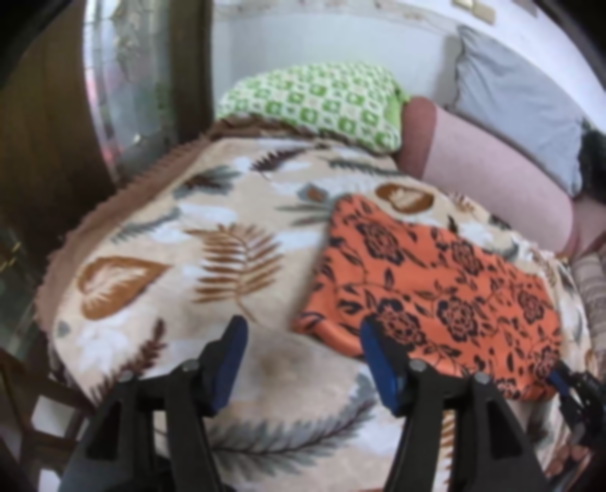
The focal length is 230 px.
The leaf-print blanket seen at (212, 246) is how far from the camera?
31.7cm
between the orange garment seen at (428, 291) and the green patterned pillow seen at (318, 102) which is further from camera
the green patterned pillow
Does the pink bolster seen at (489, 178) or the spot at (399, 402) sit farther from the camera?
the pink bolster seen at (489, 178)
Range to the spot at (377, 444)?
17.0cm
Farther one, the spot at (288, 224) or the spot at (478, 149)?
the spot at (478, 149)
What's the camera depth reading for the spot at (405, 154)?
56.7cm
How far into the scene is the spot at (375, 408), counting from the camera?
19.5cm
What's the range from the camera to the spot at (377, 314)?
24.4cm
